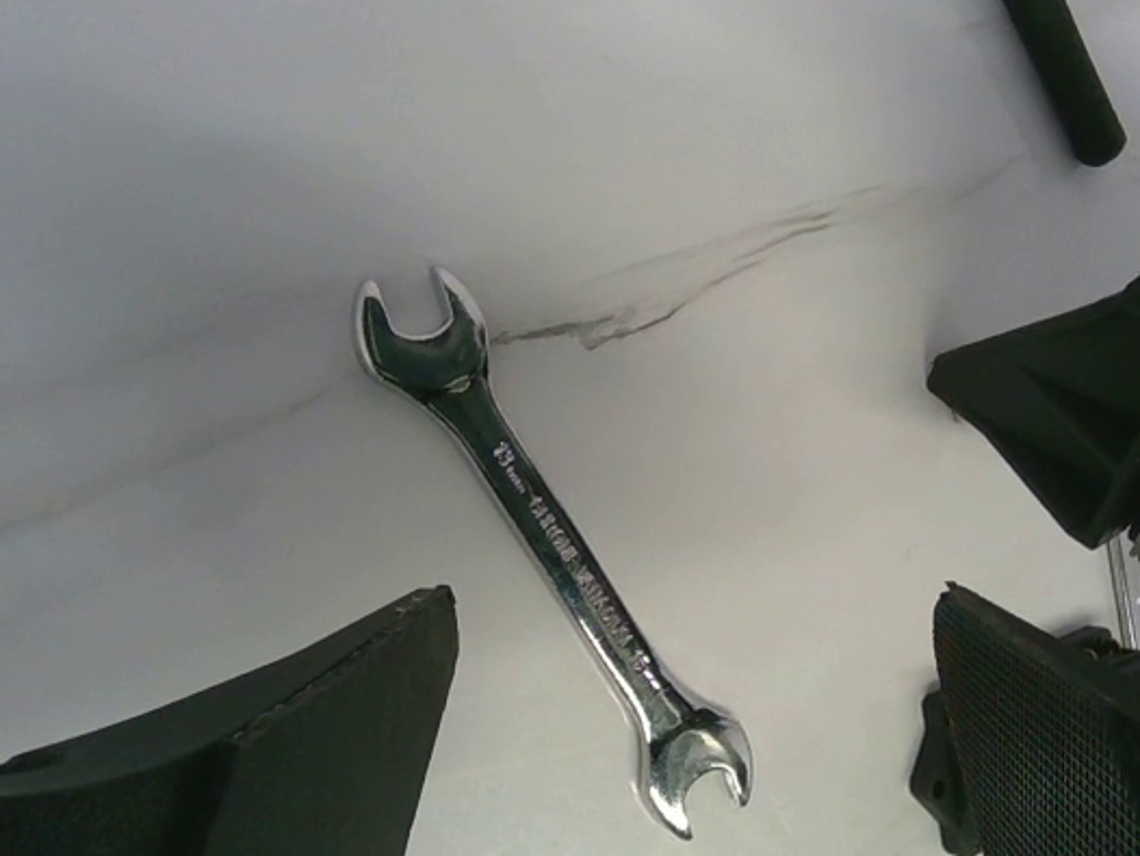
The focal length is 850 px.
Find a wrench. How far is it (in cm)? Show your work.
Position in the image: (690, 740)
Edges: (420, 336), (703, 775)
Span in pixels = √((703 - 420)² + (775 - 336)²) = 522 px
Physical span ≈ 12.9 cm
Distance from the camera = focal length × physical span / span in pixels = 850 × 12.9 / 522 = 21.0 cm
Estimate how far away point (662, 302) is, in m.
0.225
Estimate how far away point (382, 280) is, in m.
0.187
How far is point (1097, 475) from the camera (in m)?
0.225
